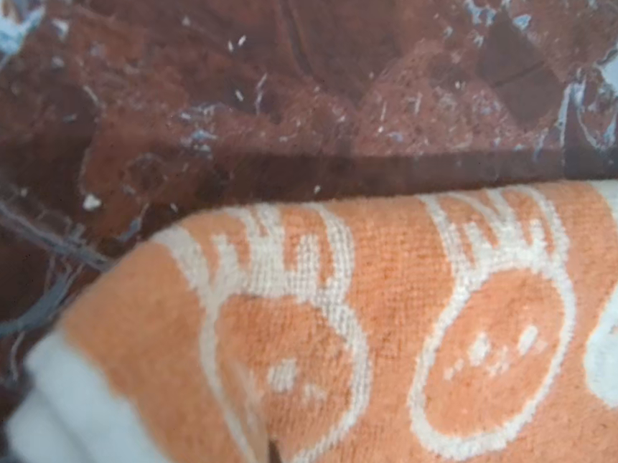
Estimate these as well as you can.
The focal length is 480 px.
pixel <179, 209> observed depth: 9 cm
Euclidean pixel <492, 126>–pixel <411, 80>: 3 cm
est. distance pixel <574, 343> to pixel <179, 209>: 11 cm
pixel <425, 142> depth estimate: 13 cm
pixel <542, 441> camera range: 14 cm
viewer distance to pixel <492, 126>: 14 cm
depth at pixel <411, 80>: 12 cm
